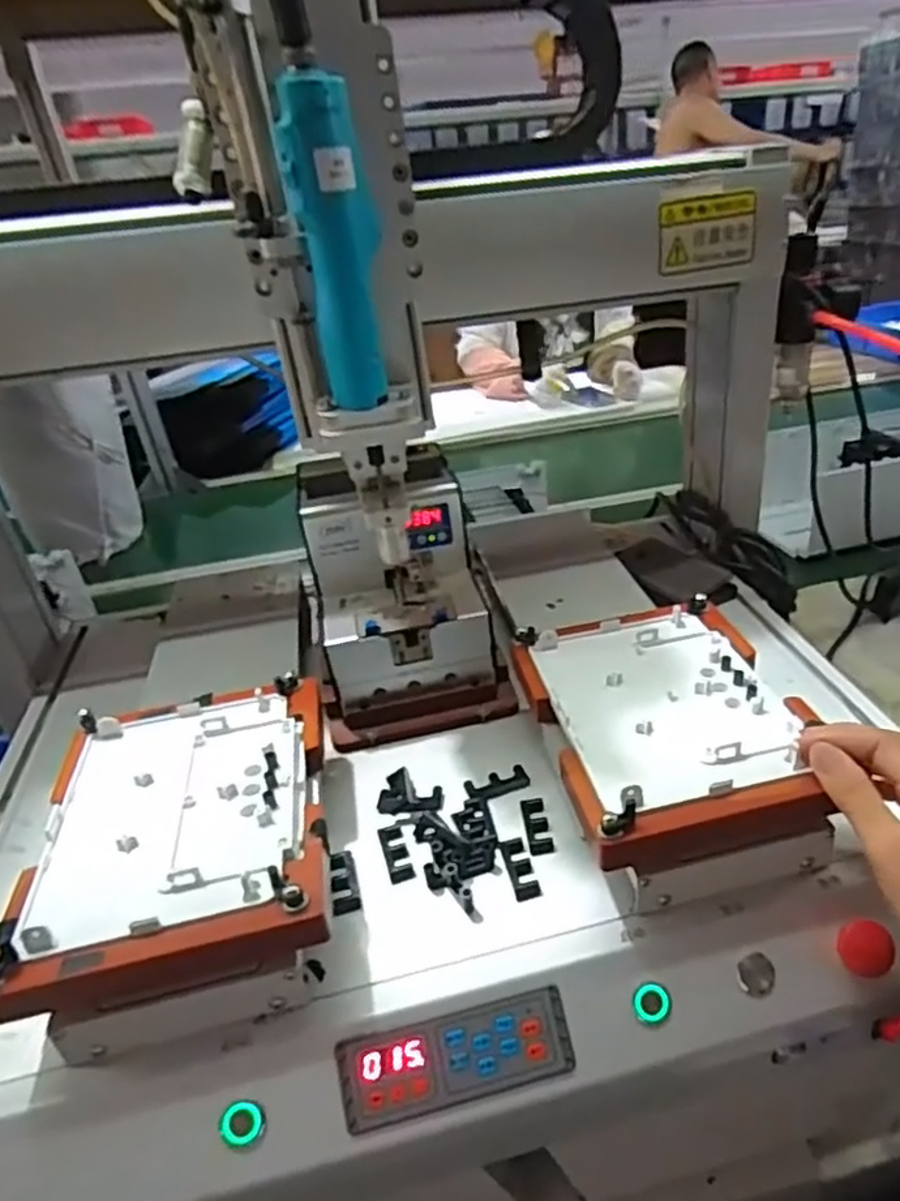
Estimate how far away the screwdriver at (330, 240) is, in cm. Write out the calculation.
Edges: (298, 66), (374, 409)
Actual span across the view ≈ 20.2 cm
Span in the image = √((374 - 298)² + (409 - 66)²) = 351 px
Focal length ≈ 790 px
Depth = focal length × actual span / span in the image = 790 × 20.2 / 351 = 45.5 cm
